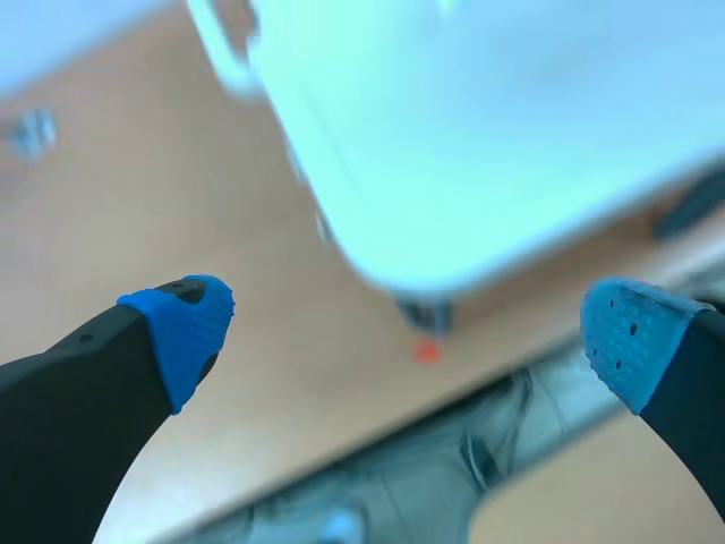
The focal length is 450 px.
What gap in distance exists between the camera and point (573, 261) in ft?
1.466

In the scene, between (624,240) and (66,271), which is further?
(66,271)

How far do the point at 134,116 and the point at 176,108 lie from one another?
0.220 ft

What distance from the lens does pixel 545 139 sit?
0.811 ft

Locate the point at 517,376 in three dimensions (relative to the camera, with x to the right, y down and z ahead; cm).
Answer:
(15.9, 10.1, 47.0)

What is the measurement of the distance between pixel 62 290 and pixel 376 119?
508mm

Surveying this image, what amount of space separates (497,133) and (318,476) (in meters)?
0.398

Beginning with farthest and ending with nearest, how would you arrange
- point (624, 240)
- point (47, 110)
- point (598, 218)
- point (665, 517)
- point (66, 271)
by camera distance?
point (47, 110), point (66, 271), point (624, 240), point (665, 517), point (598, 218)

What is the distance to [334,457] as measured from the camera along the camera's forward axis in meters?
0.448

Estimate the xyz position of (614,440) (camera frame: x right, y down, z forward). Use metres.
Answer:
(0.217, 0.139, 0.387)

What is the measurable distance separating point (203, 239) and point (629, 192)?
470 millimetres

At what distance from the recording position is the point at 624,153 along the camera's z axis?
0.235 meters

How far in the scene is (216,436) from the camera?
47.7 cm

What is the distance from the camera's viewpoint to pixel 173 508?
0.465 metres

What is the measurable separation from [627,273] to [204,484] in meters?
0.480

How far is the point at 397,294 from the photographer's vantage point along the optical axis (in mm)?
252

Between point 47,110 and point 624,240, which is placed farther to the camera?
point 47,110

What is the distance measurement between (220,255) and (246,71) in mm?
269

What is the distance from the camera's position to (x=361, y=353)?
0.469 m

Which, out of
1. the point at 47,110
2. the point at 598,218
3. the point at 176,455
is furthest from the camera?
the point at 47,110

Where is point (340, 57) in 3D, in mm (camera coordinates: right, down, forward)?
(-18, -149, 295)

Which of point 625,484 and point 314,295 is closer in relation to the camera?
point 625,484

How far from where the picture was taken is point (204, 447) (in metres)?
0.476
